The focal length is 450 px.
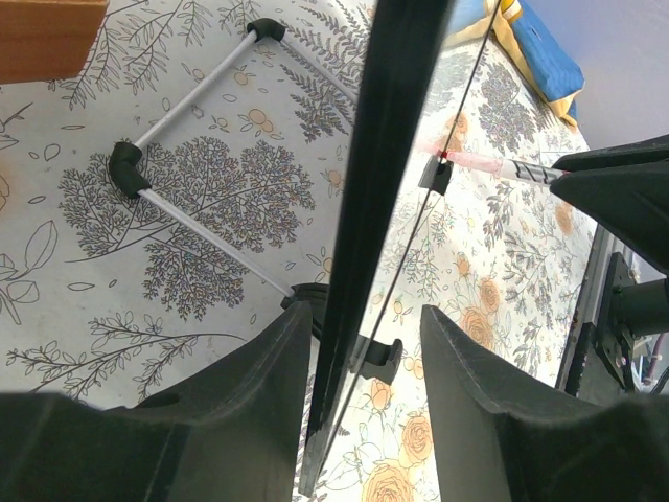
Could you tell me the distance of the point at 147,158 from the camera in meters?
0.217

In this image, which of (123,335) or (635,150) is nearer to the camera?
(123,335)

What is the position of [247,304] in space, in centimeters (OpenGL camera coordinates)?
(-4.2, -2.7, -22.5)

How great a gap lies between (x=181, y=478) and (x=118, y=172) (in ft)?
0.576

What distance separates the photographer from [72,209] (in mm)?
191

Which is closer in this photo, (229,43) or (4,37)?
(4,37)

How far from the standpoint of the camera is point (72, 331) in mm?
177

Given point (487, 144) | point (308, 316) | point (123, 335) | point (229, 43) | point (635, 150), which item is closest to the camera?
point (308, 316)

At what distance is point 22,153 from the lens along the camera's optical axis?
0.186 metres

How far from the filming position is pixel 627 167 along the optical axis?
0.204 metres

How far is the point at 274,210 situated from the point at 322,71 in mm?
122

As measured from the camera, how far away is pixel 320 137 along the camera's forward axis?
0.964ft

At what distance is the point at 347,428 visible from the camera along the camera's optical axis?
239 mm

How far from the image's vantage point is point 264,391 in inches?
3.27

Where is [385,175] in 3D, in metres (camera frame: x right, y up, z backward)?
(0.007, 0.011, -0.063)

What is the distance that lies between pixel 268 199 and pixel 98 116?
87 millimetres

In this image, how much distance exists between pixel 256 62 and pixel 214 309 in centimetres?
15.6
